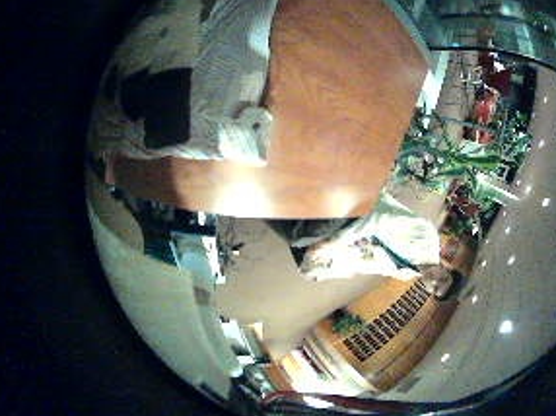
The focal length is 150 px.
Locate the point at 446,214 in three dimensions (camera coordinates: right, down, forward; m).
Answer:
(6.253, 0.797, 3.204)

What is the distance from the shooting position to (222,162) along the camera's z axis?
26.6 centimetres

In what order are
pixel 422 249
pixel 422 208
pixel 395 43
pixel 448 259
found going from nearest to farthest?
pixel 395 43
pixel 422 249
pixel 422 208
pixel 448 259

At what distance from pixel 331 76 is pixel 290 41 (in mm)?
104

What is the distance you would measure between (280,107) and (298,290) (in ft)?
8.186

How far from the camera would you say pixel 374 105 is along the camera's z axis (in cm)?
23.3

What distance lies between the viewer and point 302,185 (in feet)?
1.066

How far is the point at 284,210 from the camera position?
1.161ft

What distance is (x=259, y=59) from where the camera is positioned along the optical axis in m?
0.165

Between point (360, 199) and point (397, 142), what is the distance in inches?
8.74

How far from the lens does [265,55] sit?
161 millimetres

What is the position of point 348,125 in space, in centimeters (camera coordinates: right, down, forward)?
(14.3, -18.0, 25.8)

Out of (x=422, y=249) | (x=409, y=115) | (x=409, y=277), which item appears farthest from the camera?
(x=409, y=277)

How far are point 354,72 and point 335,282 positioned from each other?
299.7cm

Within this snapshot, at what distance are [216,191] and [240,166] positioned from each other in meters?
0.068

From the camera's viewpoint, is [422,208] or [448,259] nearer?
[422,208]

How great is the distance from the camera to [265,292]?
203.1 cm

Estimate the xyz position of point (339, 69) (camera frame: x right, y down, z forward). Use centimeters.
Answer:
(8.9, -26.5, 18.4)

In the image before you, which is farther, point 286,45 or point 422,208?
point 422,208

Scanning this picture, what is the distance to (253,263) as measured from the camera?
1641 mm

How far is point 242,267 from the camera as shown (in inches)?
64.47

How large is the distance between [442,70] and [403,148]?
0.902 meters

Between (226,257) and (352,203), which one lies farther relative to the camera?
(226,257)
